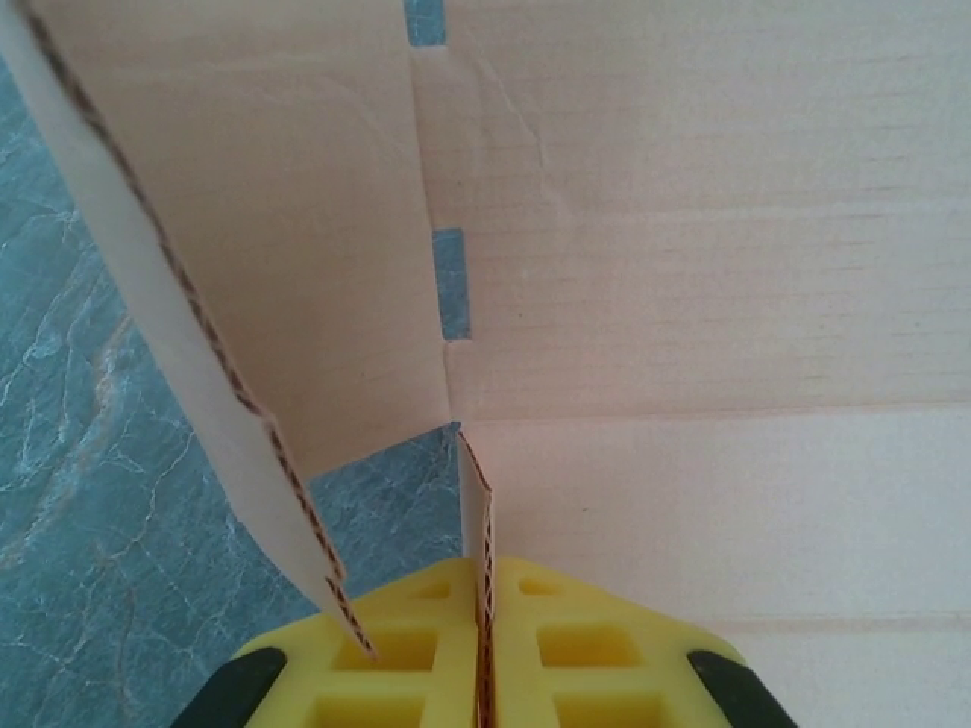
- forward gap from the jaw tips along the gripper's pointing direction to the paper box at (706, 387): 1.3 inches
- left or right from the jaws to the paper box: Right
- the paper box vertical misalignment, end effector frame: Up by 0.7 inches
